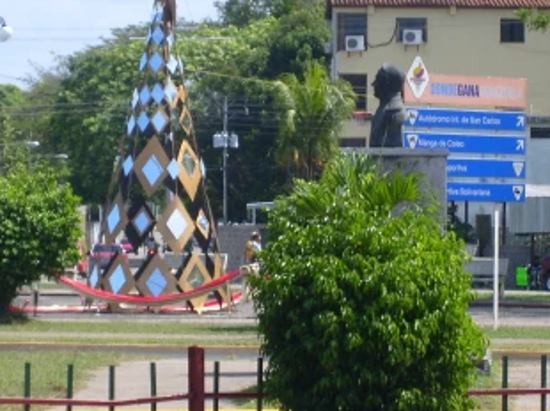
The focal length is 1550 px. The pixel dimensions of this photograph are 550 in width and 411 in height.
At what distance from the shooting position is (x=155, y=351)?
801 inches

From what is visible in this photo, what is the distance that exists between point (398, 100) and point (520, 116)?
90.2 inches

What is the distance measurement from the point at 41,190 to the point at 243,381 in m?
10.7

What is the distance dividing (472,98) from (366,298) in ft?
80.8

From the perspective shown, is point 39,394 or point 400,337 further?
point 39,394

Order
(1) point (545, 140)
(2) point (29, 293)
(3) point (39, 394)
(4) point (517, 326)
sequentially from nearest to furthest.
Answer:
1. (3) point (39, 394)
2. (4) point (517, 326)
3. (2) point (29, 293)
4. (1) point (545, 140)

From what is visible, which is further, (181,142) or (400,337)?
(181,142)

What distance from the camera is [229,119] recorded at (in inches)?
2709

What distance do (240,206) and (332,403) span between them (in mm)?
60675

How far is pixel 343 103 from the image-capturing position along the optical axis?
5723 centimetres

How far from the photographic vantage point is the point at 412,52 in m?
64.1

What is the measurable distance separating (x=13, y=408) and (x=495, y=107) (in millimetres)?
19305

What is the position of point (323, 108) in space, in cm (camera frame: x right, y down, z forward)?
(177, -351, 5618)

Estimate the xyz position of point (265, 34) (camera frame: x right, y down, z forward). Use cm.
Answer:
(-46, -819, 7380)

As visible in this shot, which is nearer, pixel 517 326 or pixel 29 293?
pixel 517 326

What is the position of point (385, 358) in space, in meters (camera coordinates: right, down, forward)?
(0.57, 0.79, 8.10)

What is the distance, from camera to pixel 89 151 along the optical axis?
73.3 metres

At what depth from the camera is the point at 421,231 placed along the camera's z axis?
8591 mm

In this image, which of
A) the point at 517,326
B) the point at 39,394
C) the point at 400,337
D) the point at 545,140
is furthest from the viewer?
the point at 545,140

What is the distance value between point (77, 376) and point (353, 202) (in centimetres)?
852

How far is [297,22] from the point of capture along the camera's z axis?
70089 mm

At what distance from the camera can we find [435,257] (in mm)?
8374

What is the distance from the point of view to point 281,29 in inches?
2781
